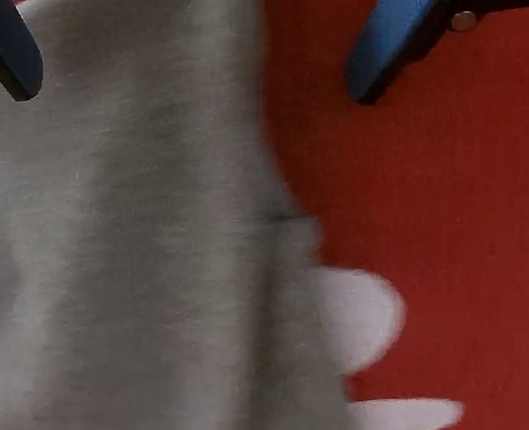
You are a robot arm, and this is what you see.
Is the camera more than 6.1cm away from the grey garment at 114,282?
Yep.
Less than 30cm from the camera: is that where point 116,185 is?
Yep.
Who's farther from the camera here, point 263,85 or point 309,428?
Point 309,428.
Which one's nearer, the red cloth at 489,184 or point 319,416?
The red cloth at 489,184.
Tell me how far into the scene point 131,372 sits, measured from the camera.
13.9cm.
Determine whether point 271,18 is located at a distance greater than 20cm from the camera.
Nope.
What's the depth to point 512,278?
14.1cm.
